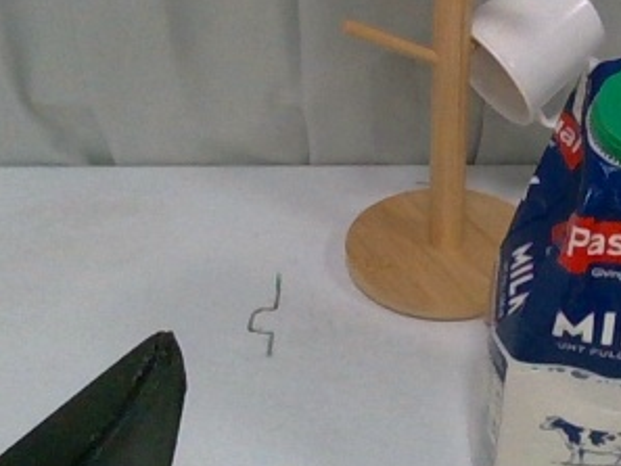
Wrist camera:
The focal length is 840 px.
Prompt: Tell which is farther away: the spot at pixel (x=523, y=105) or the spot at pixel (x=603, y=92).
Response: I'd go with the spot at pixel (x=523, y=105).

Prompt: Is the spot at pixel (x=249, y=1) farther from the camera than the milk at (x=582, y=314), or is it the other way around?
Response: Farther: the spot at pixel (x=249, y=1)

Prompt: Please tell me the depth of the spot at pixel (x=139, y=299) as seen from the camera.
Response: 0.526m or so.

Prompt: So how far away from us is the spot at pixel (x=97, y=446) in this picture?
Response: About 0.084m.

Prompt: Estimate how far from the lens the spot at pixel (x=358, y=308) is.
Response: Approximately 0.501m.

